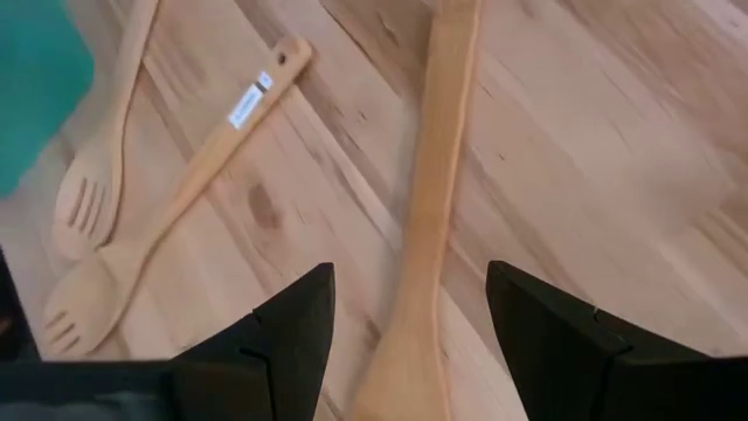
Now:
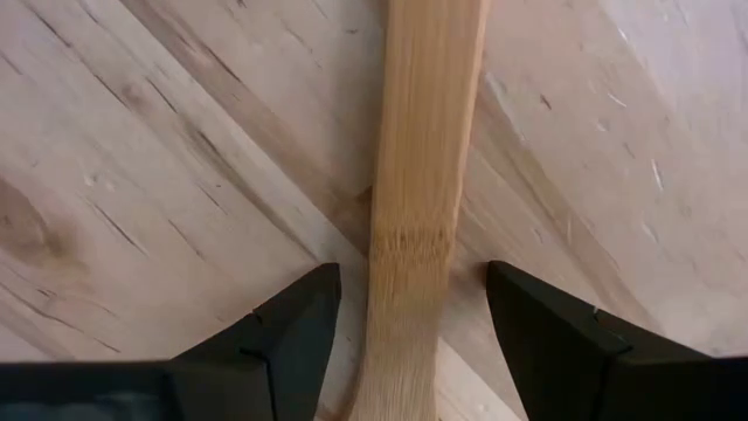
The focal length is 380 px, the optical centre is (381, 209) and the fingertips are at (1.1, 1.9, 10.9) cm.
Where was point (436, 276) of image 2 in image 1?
[435, 238]
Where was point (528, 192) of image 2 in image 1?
[494, 205]
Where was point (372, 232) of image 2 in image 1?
[408, 217]
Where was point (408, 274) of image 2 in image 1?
[422, 240]
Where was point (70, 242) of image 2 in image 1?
[279, 218]
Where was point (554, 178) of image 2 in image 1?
[508, 197]
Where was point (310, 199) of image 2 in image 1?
[381, 203]
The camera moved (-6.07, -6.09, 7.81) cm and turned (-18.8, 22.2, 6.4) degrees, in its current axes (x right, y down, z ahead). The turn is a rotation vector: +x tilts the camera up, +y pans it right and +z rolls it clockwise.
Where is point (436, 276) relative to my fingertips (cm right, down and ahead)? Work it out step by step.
Match in image 1: (435, 238)
Lens distortion: small
Without the rotation = (435, 238) rotated by (18.8, -22.2, -6.4) degrees = (279, 111)
Parallax in y = 111 - 276 = -165 px
Pixels from centre = 111 - 209 = -98 px
Depth = (focal length * move down - pixels from centre * move ahead) / parallax = (380 * (-6.09) - (-98) * 7.81) / (-165) = (-2314.2 - (-765.38)) / (-165) = -1548.82 / (-165) = 9.4 cm
Right of the camera = (x - centre x) * depth / focal length = (436 - 381) * 9.4 / 380 = 1.4 cm
Down from the camera = (y - centre y) * depth / focal length = (276 - 209) * 9.4 / 380 = 1.7 cm
Offset = (right, down, depth) - fingertips = (1.4, 1.7, 9.4) - (1.1, 1.9, 10.9) = (0.3, -0.2, -1.5) cm
Would closing now pinch that exact spot? yes
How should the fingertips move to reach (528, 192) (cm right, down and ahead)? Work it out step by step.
Match in image 1: (494, 205)
Lens distortion: small
Without the rotation = (494, 205) rotated by (18.8, -22.2, -6.4) degrees = (336, 72)
Parallax in x = 336 - 528 = -192 px
Pixels from centre = 336 - 381 = -45 px
Depth = (focal length * move right - pixels from centre * move ahead) / parallax = (380 * (-6.07) - (-45) * 7.81) / (-192) = (-2306.6 - (-351.45)) / (-192) = -1955.15 / (-192) = 10.2 cm
Right of the camera = (x - centre x) * depth / focal length = (528 - 381) * 10.2 / 380 = 3.9 cm
Down from the camera = (y - centre y) * depth / focal length = (192 - 209) * 10.2 / 380 = -0.5 cm
Offset = (right, down, depth) - fingertips = (3.9, -0.5, 10.2) - (1.1, 1.9, 10.9) = (2.8, -2.4, -0.7) cm
Would closing now pinch that exact spot? no
